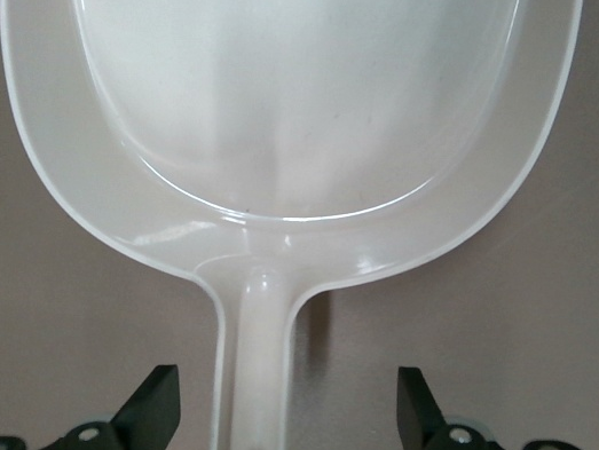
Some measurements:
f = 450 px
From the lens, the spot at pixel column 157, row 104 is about 0.219 m away.
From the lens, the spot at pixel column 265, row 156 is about 0.219 m away.
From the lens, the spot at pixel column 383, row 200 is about 0.216 m away.
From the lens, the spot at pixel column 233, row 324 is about 0.188 m away.
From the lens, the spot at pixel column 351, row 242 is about 0.208 m away.
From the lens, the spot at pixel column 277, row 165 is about 0.219 m away.
